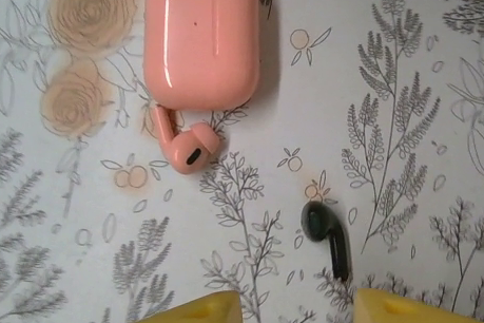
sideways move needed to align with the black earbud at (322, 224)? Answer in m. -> The left-right offset of the black earbud at (322, 224) with respect to the end effector is 0.010 m right.
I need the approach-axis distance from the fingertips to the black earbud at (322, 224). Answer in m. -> Depth-wise, along the approach, the black earbud at (322, 224) lies in front of the fingers by 0.057 m.
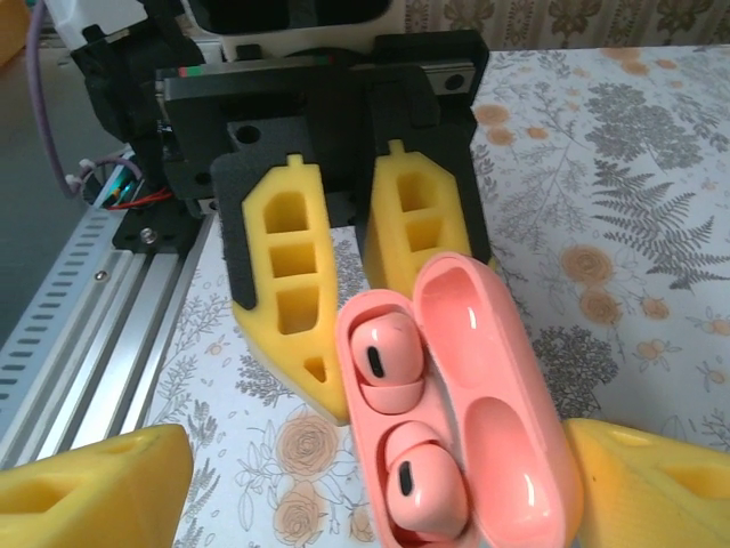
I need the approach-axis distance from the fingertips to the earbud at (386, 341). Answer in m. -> Depth-wise, along the approach, the earbud at (386, 341) lies in front of the fingers by 0.007 m.
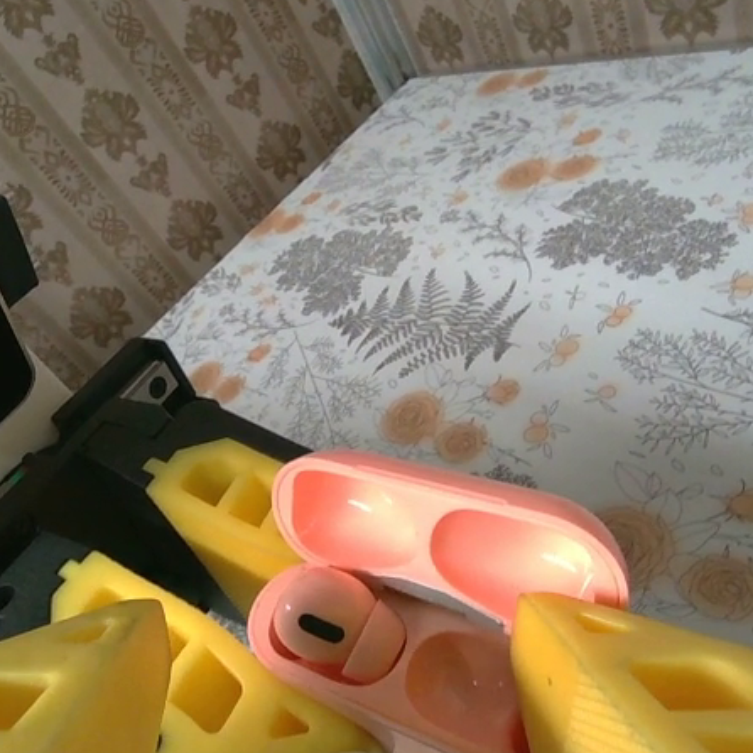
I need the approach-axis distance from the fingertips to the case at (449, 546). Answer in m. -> Depth-wise, along the approach, the case at (449, 546) lies in front of the fingers by 0.012 m.
